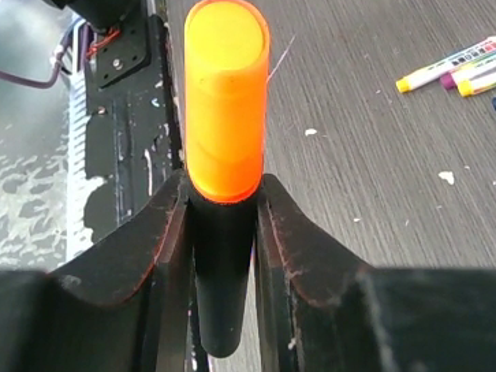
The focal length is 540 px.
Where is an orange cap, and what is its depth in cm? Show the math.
Position in the image: (226, 30)
Opposite edges: (186, 100), (265, 100)
Size in the image = 265 − 186 = 79 px
Real size ≈ 1.5 cm
Depth = focal length × real size / size in the image = 540 × 1.5 / 79 = 10.3 cm
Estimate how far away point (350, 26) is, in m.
0.426
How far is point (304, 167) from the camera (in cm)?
39.1
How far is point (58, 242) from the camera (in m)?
0.501
